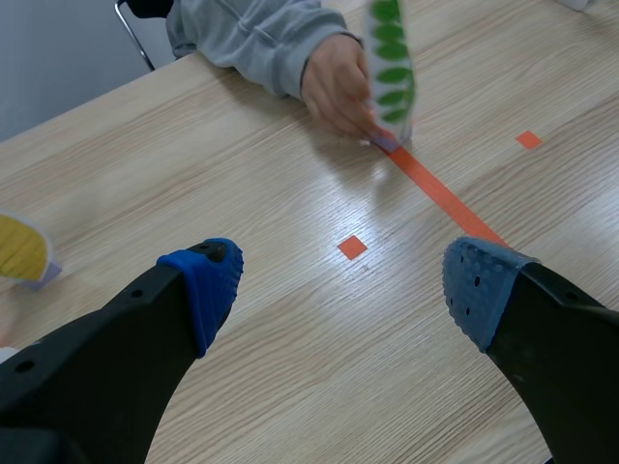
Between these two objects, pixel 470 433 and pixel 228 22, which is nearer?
pixel 470 433

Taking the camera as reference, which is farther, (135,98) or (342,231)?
(135,98)

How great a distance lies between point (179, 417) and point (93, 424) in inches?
9.80

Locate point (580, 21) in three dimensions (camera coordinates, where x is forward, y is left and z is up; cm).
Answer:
(46.7, -33.3, 27.2)

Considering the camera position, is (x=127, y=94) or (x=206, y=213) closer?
(x=206, y=213)

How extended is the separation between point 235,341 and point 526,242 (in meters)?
0.27

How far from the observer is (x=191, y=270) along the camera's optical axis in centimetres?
10.0

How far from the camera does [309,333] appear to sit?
12.29 inches

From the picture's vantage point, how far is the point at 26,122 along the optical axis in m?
0.77

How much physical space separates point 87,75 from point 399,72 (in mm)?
788

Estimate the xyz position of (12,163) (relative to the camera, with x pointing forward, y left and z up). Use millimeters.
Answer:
(464, 372, 95)

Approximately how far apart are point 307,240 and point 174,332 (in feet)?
0.86

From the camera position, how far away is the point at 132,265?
367mm

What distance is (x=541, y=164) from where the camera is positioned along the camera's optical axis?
0.37 metres

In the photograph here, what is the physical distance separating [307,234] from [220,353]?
0.13m

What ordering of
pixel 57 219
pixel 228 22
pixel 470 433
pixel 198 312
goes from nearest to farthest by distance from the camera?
pixel 198 312 < pixel 470 433 < pixel 57 219 < pixel 228 22

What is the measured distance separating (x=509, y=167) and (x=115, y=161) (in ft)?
1.42

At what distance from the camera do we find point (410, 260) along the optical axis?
13.16 inches

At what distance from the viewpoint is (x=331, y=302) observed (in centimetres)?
32.4

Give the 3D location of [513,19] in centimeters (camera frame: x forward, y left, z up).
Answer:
(48.5, -25.9, 28.6)

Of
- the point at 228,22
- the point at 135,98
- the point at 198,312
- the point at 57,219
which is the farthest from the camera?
the point at 135,98

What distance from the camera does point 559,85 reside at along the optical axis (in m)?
0.42

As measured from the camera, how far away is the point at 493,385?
276 mm
